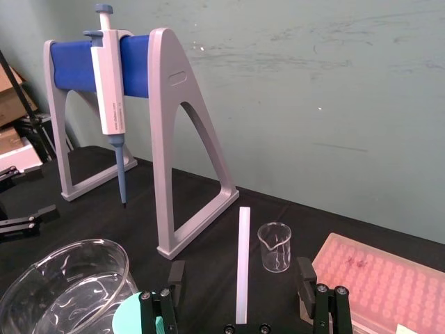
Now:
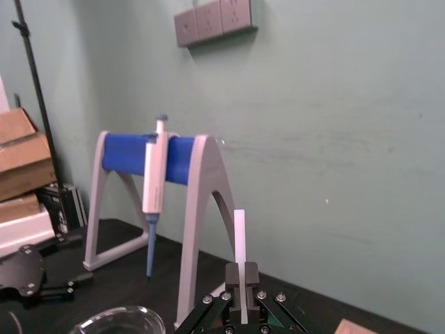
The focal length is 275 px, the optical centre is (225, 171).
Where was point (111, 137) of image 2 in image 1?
[57, 47]
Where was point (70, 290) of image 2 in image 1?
[31, 225]
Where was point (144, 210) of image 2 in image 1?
[104, 132]
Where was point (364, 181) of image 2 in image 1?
[363, 84]
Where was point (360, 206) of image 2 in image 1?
[356, 112]
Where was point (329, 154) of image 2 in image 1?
[324, 54]
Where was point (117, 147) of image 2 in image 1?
[66, 58]
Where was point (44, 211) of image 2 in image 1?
[28, 144]
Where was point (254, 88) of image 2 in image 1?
out of view
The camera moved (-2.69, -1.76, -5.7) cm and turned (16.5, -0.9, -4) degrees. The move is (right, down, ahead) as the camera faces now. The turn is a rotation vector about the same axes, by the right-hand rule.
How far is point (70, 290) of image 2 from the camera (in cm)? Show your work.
In image 1: (31, 225)
Lens distortion: small
Without the rotation = (31, 225) rotated by (-16.5, 0.9, 4) degrees = (12, 298)
Parallax in x = 12 − 70 = -58 px
Pixels from centre = 12 − 225 = -213 px
Depth = (focal length × move right − pixels from centre × move ahead) ÷ parallax = (275 × (-2.69) − (-213) × (-5.7)) ÷ (-58) = (-739.75 − 1214.1) ÷ (-58) = -1953.85 ÷ (-58) = 33.7 cm
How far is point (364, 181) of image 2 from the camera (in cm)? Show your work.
In image 1: (363, 84)
Lens distortion: small
Without the rotation = (363, 84) rotated by (-16.5, 0.9, 4) degrees = (365, 175)
Parallax in y = 175 − 181 = -6 px, too small to triangulate
Depth ≈ 60.7 cm
